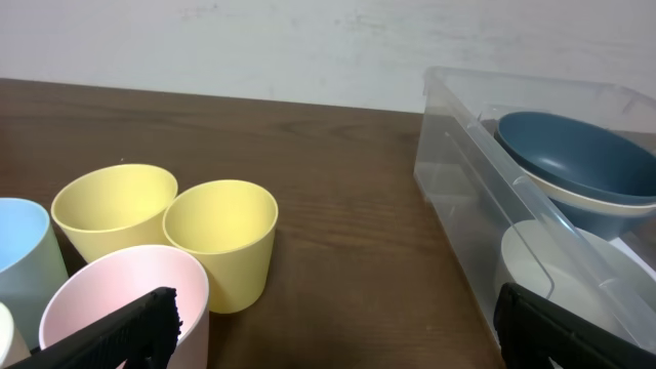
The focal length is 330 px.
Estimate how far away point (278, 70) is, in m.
0.569
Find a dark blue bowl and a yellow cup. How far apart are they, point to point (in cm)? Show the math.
Dark blue bowl: pixel (572, 153), depth ≈ 40.5 cm
Yellow cup: pixel (221, 215), depth ≈ 27.4 cm
Difference in the image plane ≈ 39.2 cm
Depth difference = 40.5 - 27.4 = 13.1 cm
Total distance = √(difference in the image plane² + depth difference²) = √(39.2² + 13.1²) = 41.3 cm
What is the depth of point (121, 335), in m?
0.071
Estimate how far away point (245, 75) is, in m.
0.574
